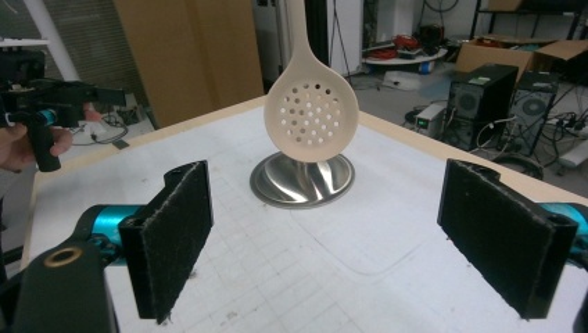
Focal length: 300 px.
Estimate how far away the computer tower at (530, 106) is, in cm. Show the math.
Real size ≈ 41.2 cm
Opposite edges: (516, 151), (542, 72)
Apparent size = √((542 − 516)² + (151 − 72)²) = 83 px
Distance from the camera = focal length × real size / apparent size = 300 × 41.2 / 83 = 148.9 cm
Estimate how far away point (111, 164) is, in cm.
51.6
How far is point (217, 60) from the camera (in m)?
1.88
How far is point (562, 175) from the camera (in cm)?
141.6
